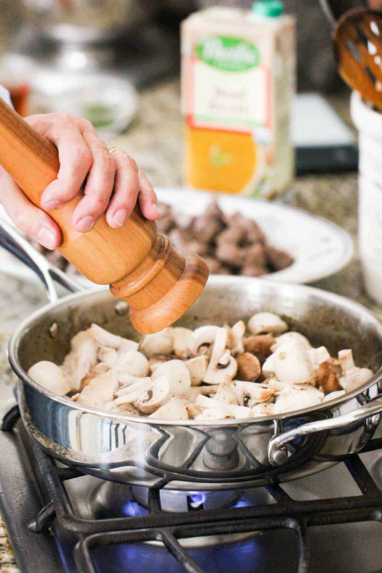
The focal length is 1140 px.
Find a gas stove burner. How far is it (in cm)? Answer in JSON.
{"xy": [169, 503], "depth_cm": 81.8}
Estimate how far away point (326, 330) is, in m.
0.92
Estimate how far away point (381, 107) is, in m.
1.05
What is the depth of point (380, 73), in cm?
103.6
